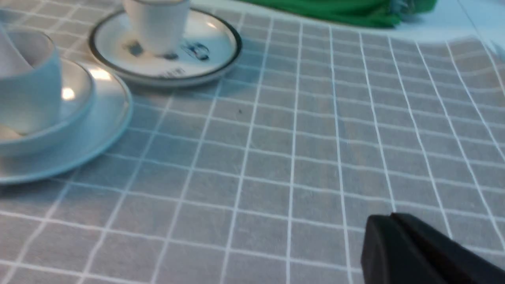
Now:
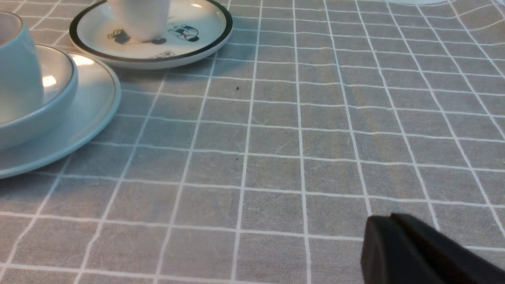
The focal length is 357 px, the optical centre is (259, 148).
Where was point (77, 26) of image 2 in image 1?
[95, 35]
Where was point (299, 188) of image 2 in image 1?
[286, 214]
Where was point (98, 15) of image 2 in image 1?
[116, 25]
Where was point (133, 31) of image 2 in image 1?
[148, 45]
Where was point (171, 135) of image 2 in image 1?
[174, 152]
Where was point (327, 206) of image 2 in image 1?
[310, 234]
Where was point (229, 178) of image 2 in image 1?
[224, 198]
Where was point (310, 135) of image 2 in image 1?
[301, 164]
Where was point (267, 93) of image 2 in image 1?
[266, 119]
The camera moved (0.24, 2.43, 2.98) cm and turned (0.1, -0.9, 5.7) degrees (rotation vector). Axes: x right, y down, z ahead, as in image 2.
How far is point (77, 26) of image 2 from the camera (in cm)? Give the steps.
In image 1: (95, 35)
Lens distortion: small
With the camera's turn undone = (95, 35) rotated by (-0.1, 0.9, -5.7) degrees = (92, 53)
Parallax in y = 53 − 26 = 27 px
Pixels from centre = 53 − 148 = -95 px
Depth = (focal length × move down − pixels from centre × move ahead) / parallax = (357 × 2.43 − (-95) × 2.98) / 27 = (867.51 − (-283.1)) / 27 = 1150.61 / 27 = 42.6 cm
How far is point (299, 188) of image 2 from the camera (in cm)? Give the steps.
In image 1: (286, 214)
Lens distortion: small
With the camera's turn undone = (286, 214) rotated by (-0.1, 0.9, -5.7) degrees = (298, 211)
Parallax in y = 211 − 188 = 23 px
Pixels from centre = 211 − 148 = 63 px
Depth = (focal length × move down − pixels from centre × move ahead) / parallax = (357 × 2.43 − 63 × 2.98) / 23 = (867.51 − 187.74) / 23 = 679.77 / 23 = 29.6 cm
